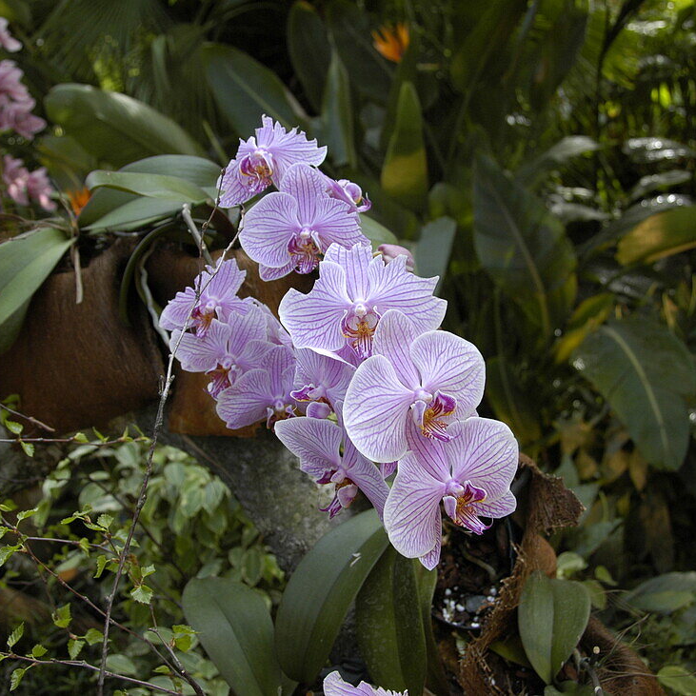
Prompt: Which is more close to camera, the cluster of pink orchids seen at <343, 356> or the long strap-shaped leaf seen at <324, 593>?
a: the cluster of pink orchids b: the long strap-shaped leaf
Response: a

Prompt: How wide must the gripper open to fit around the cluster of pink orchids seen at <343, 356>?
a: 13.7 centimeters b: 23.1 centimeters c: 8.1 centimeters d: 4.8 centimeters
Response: a

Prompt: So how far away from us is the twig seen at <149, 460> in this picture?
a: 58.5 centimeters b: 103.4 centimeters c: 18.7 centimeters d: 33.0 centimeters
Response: a

